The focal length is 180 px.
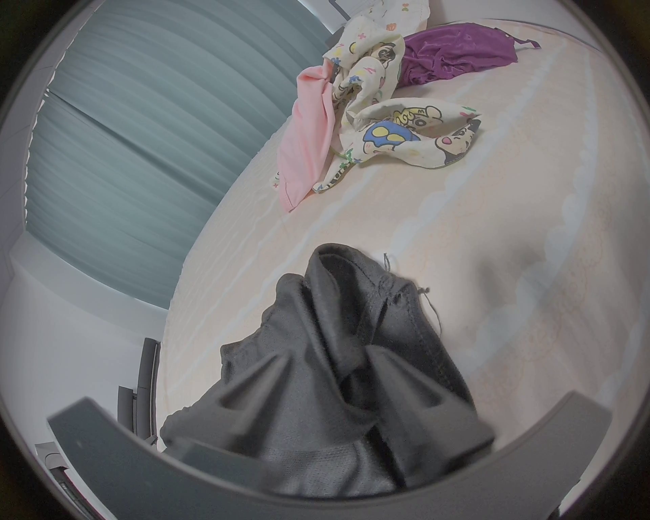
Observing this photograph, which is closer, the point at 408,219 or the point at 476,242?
the point at 476,242

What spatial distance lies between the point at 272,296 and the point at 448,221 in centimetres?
16.7

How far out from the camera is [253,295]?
0.663ft

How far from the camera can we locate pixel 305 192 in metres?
0.20

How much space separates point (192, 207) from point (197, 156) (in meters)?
0.45

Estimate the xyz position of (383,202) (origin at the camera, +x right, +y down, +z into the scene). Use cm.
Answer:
(4.7, -4.6, 13.2)

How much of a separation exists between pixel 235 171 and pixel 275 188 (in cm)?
127.6

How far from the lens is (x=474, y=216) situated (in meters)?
0.08

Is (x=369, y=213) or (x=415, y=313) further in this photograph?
(x=369, y=213)

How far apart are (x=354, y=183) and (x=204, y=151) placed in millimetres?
1476

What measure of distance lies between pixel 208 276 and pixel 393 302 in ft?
1.51

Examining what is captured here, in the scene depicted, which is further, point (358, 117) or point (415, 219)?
point (358, 117)

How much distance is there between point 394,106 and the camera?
0.355ft

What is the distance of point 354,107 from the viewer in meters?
0.13

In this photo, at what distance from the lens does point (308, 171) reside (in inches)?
7.26

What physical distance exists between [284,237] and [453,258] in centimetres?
17.4

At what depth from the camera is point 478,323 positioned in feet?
0.21

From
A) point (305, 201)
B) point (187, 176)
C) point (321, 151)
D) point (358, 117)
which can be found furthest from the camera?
point (187, 176)

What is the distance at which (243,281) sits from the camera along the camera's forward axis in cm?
23.8

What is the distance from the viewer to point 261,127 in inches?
42.15

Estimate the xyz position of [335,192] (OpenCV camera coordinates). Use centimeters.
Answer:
(1.2, -7.1, 17.9)

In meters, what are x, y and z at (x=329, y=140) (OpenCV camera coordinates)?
(0.005, -0.120, 0.156)

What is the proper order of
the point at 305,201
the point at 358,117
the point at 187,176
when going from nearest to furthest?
1. the point at 358,117
2. the point at 305,201
3. the point at 187,176
